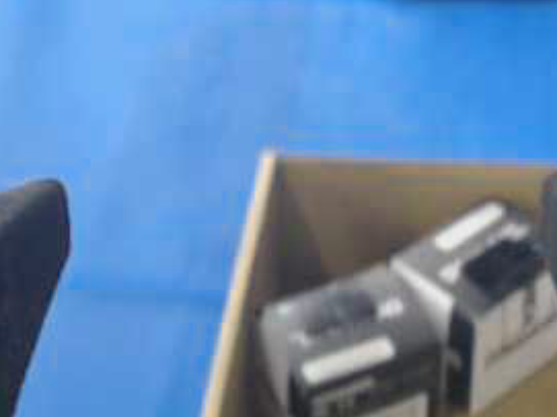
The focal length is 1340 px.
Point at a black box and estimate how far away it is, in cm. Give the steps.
Location: (350, 352)
Opposite edges: (263, 403), (439, 341)
Size in the image = √((439 − 263)² + (403 − 341)²) = 187 px
Physical size ≈ 7.1 cm
Depth = focal length × physical size / size in the image = 1340 × 7.1 / 187 = 50.9 cm
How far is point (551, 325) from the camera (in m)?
0.531
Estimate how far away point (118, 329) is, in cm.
57.1
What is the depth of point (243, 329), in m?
0.483
